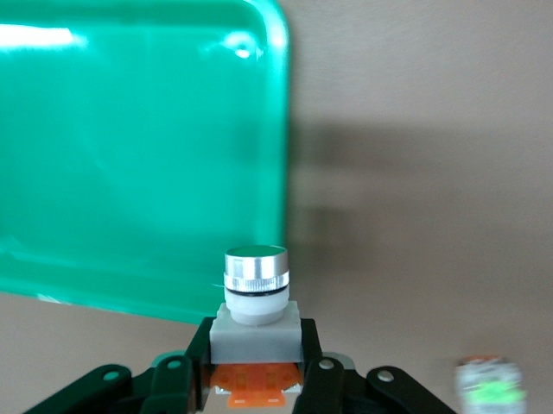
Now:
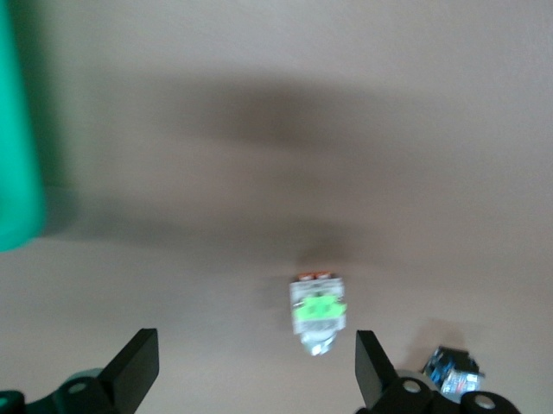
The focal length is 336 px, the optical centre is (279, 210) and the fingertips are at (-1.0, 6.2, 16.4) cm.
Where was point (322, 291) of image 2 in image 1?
[498, 376]
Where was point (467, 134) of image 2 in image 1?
out of view
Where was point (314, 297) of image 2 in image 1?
[490, 380]
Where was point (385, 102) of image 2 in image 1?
out of view
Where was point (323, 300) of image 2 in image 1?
[500, 385]
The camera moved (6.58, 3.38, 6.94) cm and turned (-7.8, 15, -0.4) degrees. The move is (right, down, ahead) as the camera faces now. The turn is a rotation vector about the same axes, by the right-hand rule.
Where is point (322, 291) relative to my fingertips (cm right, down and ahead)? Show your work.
In image 1: (498, 376)
Lens distortion: small
Corrected for the turn = (498, 376) rotated by (7.8, -15, 0.4) degrees = (381, 308)
Shift in x = 381 − 322 = 59 px
Pixels from centre = 381 − 279 = 102 px
Depth = (focal length × move right − pixels from centre × move ahead) / shift = (336 × 6.58 − 102 × 6.94) / 59 = (2210.88 − 707.88) / 59 = 1503 / 59 = 25.5 cm
Right of the camera = (x − centre x) × depth / focal length = (322 − 279) × 25.5 / 336 = 3.3 cm
Down from the camera = (y − centre y) × depth / focal length = (291 − 210) × 25.5 / 336 = 6.1 cm
Offset = (right, down, depth) − fingertips = (3.3, 6.1, 25.5) − (-1.0, 6.2, 16.4) = (4.3, -0.1, 9.1) cm
Between the fingers? no
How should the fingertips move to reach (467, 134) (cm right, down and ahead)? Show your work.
In image 1: out of view, so can't triangulate
Depth ≈ 21.5 cm
Right of the camera ≈ 12.1 cm
Down from the camera ≈ -5.0 cm
Offset = (right, down, depth) − fingertips = (12.1, -5.0, 21.5) − (-1.0, 6.2, 16.4) = (13.1, -11.2, 5.1) cm
Between the fingers? no
